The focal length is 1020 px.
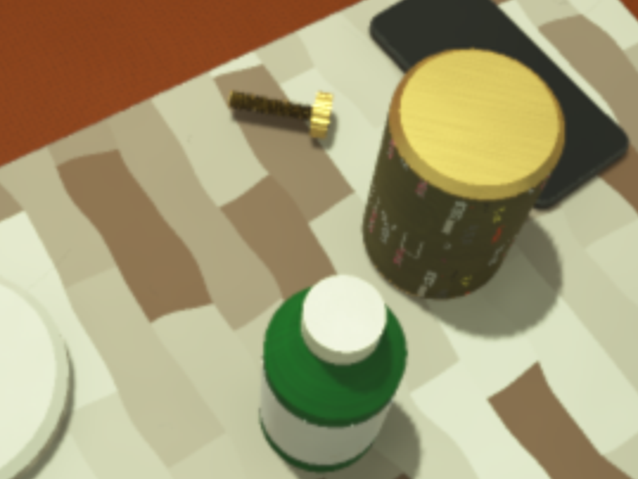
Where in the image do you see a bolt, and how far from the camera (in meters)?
(288, 110), 0.534 meters

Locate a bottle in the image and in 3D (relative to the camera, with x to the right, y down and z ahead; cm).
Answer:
[330, 373], at (0.4, 5.0, 37.8)

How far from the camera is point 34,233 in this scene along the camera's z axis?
0.508 metres

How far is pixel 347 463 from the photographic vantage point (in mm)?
460

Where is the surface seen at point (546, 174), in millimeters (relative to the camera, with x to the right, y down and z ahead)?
(93, -26, 420)

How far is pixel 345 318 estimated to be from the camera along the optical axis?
14.49 inches

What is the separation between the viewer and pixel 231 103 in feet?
1.757

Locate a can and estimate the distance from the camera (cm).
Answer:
(458,171), 41.3 cm

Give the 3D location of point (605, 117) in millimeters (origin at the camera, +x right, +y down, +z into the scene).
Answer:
(154, -65, 555)

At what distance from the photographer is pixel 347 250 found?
0.517 m

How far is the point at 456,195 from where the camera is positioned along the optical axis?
1.357 feet

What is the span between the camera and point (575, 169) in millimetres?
538

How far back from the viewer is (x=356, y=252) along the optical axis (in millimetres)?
516
